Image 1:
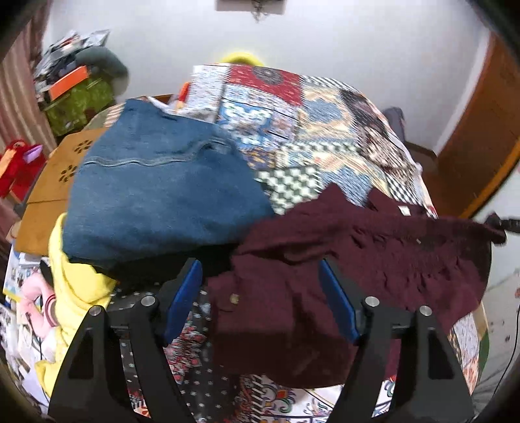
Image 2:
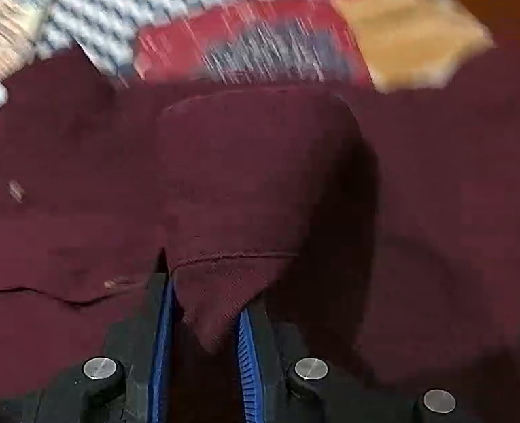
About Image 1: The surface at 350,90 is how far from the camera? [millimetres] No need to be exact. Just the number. 605
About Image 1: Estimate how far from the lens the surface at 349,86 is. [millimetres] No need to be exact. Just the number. 617
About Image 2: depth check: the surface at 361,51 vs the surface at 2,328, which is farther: surface at 361,51
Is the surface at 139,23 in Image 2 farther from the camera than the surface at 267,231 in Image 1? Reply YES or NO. YES
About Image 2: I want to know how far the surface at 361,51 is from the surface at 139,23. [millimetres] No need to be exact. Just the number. 185
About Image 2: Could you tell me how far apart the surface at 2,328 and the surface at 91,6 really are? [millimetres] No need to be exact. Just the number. 288
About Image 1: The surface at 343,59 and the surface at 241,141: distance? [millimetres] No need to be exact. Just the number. 1186
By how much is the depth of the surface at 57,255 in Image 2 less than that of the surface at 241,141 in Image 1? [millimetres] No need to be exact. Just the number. 267
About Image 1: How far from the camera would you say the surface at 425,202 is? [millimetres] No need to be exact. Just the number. 461
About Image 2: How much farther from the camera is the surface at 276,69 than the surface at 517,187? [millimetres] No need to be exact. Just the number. 97
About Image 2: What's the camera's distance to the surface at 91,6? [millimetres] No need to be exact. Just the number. 325
